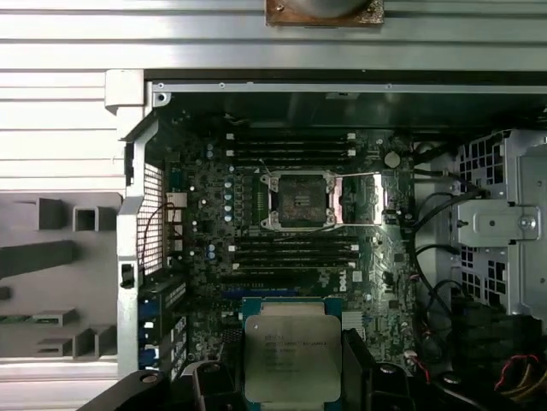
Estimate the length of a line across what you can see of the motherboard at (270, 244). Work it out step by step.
Real size ≈ 29.1 cm
Edges: (168, 243), (404, 246)
Apparent size = √((404 − 168)² + (246 − 243)²) = 236 px
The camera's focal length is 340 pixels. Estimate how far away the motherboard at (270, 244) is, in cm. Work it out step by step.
Depth = focal length × real size / apparent size = 340 × 29.1 / 236 = 41.9 cm
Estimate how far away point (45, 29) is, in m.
0.445
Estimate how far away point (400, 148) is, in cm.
43.0
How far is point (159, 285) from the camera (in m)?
0.333
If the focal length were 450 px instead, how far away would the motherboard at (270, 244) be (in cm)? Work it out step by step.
Depth = focal length × real size / apparent size = 450 × 29.1 / 236 = 55.5 cm
